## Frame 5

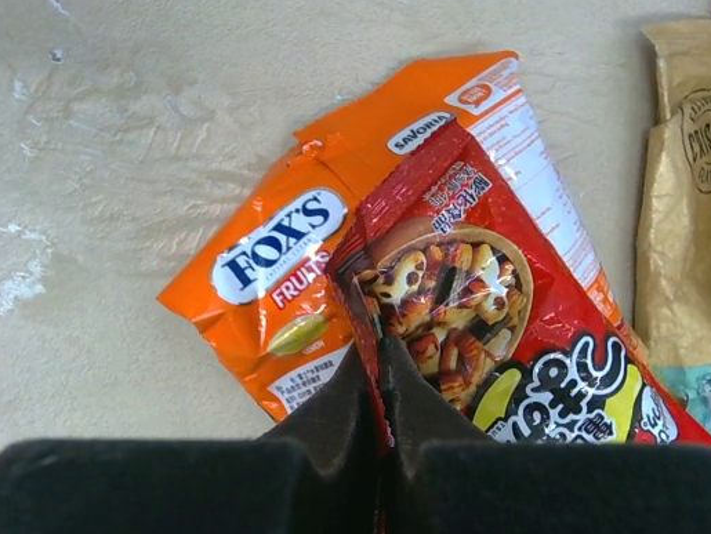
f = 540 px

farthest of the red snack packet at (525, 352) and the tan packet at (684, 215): The tan packet
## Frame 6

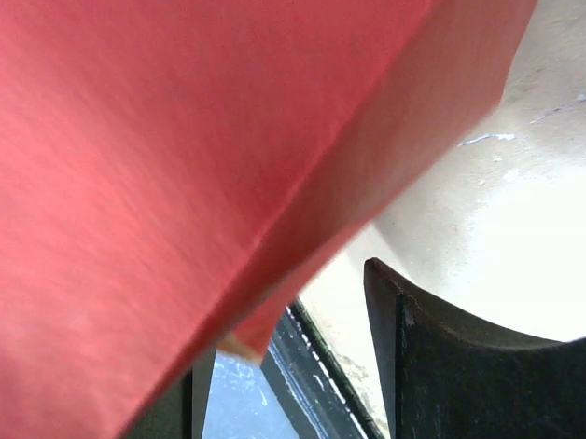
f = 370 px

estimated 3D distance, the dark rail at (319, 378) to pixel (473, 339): 34.1 centimetres
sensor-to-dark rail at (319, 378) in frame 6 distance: 37.6 centimetres
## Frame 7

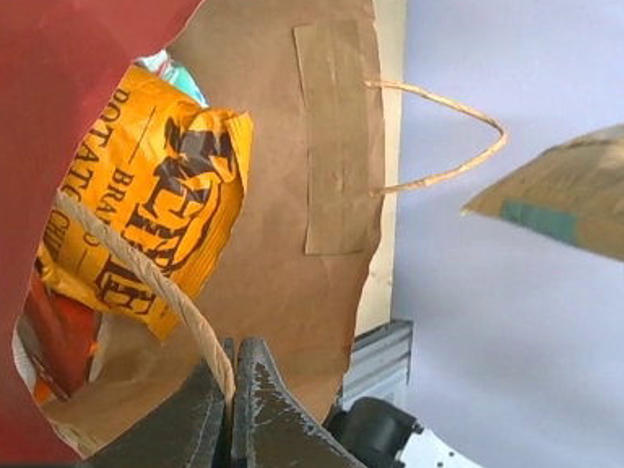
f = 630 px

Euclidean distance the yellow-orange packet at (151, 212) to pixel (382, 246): 59.4 centimetres
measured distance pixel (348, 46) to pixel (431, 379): 67.1 centimetres
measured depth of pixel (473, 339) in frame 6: 6.7 centimetres
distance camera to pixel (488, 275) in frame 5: 13.9 centimetres
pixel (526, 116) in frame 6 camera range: 18.9 centimetres
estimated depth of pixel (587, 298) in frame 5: 14.5 centimetres
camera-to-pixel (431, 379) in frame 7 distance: 95.3 centimetres
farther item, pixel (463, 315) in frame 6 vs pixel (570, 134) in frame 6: Pixel (570, 134) in frame 6
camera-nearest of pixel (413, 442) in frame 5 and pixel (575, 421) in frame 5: Pixel (413, 442) in frame 5
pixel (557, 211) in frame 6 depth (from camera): 19.0 centimetres
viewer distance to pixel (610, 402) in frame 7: 81.1 centimetres
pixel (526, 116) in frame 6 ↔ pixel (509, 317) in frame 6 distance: 12.0 centimetres
